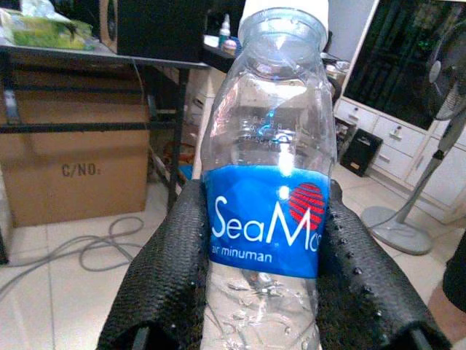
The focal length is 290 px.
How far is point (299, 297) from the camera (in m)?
0.069
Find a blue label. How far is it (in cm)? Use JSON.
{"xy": [267, 214], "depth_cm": 6.7}
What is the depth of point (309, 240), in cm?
6.9
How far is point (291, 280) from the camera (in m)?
0.068
